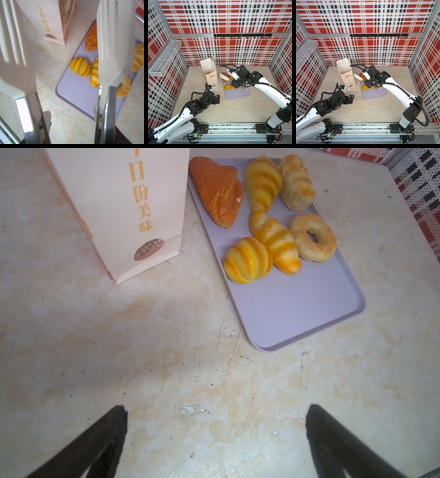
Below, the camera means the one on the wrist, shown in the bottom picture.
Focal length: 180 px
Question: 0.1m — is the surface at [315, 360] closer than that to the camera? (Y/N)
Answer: N

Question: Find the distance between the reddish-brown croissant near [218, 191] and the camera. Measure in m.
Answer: 0.317m

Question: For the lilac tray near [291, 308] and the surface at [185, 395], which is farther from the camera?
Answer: the lilac tray near [291, 308]

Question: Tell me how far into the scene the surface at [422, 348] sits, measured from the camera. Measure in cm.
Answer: 39.0cm

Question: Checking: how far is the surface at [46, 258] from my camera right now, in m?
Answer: 0.253m

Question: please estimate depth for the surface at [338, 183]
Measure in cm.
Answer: 49.9cm

